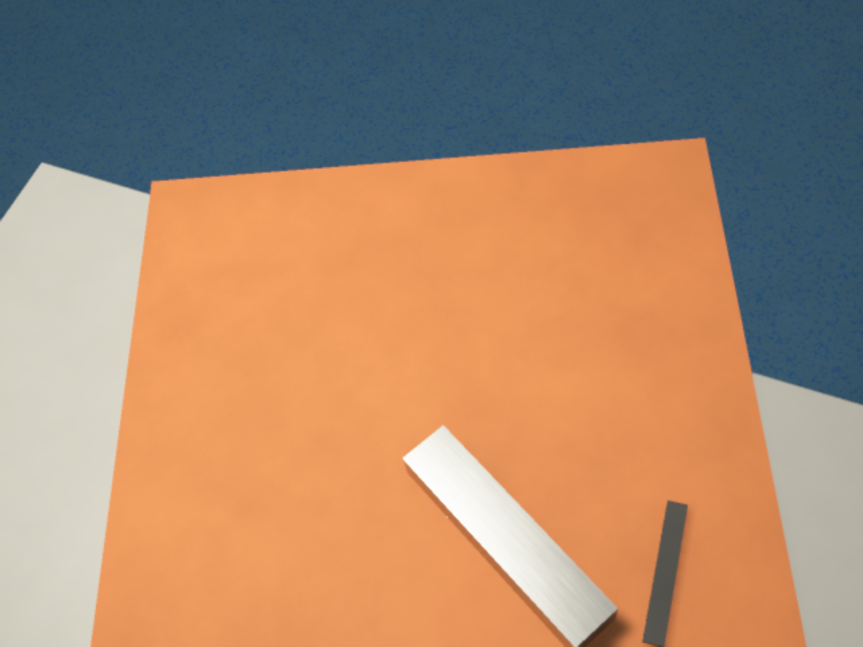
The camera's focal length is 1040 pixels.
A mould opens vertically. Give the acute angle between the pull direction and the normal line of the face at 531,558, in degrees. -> 0°.
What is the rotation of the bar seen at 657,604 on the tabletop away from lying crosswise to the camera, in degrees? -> 74°.
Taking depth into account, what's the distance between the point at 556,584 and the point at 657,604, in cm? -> 6 centimetres.
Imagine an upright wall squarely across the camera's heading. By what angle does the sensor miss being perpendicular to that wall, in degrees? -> 30°.
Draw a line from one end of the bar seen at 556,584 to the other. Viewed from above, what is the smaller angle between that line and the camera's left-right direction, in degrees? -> 50°.
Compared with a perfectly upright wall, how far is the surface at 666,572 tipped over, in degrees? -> 90°.
